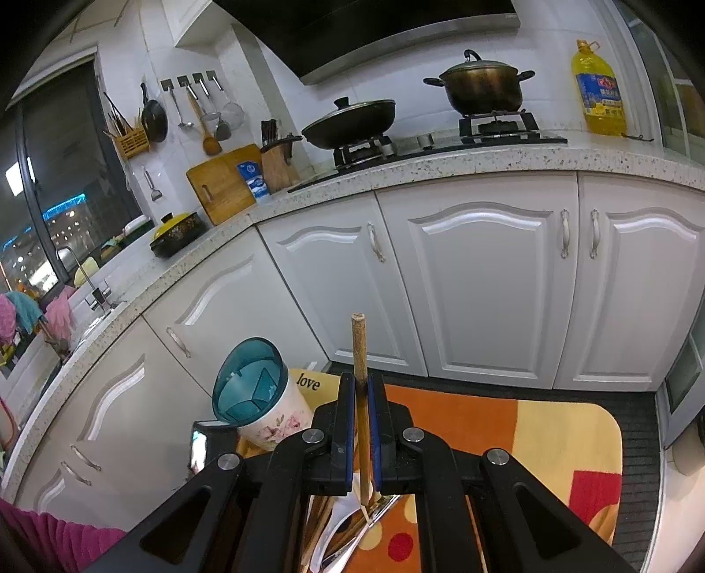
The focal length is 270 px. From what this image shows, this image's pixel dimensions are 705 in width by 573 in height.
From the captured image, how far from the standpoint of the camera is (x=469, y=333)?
717mm

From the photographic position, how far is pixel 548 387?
0.686m

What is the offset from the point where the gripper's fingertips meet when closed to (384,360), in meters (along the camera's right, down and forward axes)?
(0.106, 0.139, 0.865)

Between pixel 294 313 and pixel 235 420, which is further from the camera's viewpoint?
pixel 294 313

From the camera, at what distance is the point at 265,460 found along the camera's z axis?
72 millimetres

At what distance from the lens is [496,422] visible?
28.6 centimetres

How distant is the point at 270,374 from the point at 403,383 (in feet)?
2.370

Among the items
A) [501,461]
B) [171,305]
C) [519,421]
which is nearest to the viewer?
[501,461]

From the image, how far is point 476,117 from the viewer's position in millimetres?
548

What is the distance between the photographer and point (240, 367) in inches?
14.47

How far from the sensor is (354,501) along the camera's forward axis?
259mm

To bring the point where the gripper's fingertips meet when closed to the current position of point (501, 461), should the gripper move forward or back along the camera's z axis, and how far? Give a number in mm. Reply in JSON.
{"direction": "back", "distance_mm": 69}

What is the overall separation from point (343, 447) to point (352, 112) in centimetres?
80.4

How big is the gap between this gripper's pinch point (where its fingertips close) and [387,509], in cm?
22.2

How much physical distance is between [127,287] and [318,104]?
1.164 m

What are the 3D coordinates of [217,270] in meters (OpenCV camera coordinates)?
(-0.408, -0.125, 0.727)

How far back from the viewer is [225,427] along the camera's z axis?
0.195 meters

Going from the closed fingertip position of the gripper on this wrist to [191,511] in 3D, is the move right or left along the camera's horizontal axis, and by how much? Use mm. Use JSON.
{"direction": "left", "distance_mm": 43}

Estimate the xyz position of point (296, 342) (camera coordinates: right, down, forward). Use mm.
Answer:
(-226, 113, 1026)

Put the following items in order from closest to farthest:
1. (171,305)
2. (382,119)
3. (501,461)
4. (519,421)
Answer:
(501,461)
(519,421)
(171,305)
(382,119)

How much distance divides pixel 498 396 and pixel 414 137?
0.999 meters

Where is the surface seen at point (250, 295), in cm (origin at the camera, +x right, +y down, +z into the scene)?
(-34.0, -5.6, 83.7)

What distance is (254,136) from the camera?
105.4cm

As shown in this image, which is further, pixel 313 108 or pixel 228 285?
pixel 313 108

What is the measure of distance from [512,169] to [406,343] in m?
0.621

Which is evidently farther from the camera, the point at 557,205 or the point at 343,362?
the point at 343,362

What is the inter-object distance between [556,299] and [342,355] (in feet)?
2.737
